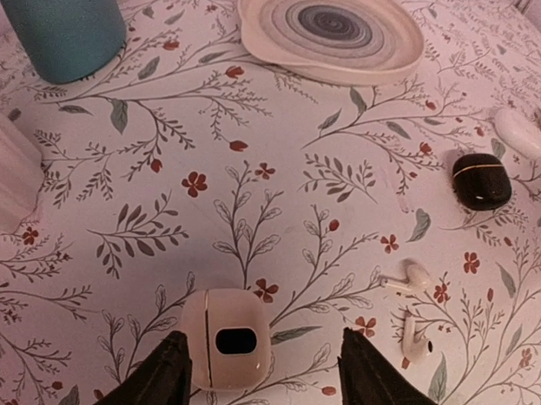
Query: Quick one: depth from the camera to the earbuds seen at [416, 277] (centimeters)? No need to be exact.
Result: around 16 centimeters
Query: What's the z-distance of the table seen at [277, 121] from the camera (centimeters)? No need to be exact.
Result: around 21 centimeters
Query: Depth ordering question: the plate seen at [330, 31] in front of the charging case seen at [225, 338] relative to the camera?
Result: no
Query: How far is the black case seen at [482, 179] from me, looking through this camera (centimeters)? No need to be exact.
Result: around 18 centimeters
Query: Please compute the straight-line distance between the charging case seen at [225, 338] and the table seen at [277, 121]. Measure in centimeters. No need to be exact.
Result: around 15 centimeters
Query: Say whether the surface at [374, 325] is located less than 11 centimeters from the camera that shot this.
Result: no
